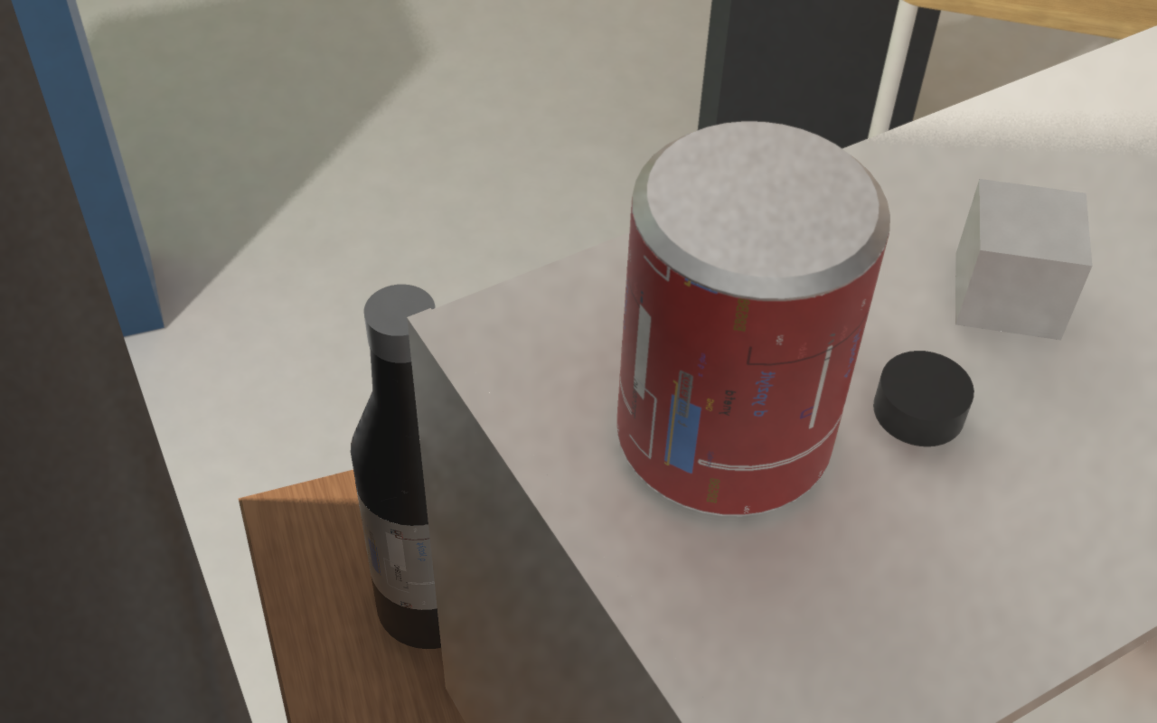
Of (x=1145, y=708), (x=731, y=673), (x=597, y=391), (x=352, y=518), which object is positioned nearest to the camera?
(x=731, y=673)

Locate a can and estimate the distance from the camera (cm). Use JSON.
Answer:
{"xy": [744, 313], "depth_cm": 37.9}

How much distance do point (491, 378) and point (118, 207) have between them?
5.194 feet

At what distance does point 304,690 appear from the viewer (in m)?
0.72

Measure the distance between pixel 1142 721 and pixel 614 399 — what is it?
0.39 meters

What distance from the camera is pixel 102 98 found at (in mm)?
1950

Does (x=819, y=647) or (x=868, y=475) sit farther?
(x=868, y=475)

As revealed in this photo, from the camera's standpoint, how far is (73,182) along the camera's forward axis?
1881 millimetres

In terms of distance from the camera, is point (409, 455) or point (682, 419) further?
point (409, 455)

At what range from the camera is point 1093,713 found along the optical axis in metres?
0.71

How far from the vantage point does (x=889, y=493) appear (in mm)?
463

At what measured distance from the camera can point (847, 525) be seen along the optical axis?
0.45 meters

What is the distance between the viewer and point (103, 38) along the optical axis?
2.62m

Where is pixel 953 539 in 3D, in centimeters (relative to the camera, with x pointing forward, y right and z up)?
(45.1, 12.2, -5.8)

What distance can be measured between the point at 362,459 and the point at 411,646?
148mm

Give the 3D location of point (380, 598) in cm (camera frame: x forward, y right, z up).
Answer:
(72.0, -10.3, -12.3)

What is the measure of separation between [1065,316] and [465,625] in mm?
289

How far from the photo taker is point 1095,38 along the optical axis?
268.5cm
